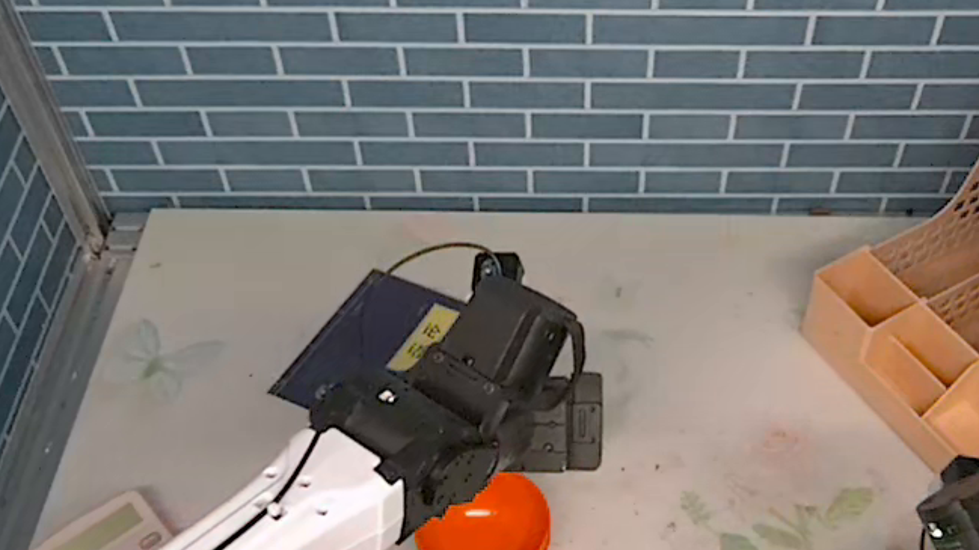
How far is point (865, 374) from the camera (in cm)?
105.3
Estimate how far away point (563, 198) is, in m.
1.259
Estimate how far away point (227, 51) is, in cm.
110.8
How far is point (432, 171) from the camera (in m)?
1.226
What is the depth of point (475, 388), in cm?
62.2
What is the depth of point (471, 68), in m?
1.118
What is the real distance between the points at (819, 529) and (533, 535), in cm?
26.6
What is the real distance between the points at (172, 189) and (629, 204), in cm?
51.4
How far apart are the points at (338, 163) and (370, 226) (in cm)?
7.8
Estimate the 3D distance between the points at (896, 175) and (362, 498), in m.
0.864
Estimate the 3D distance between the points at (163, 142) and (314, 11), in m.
0.254
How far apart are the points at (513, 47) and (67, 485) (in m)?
0.592
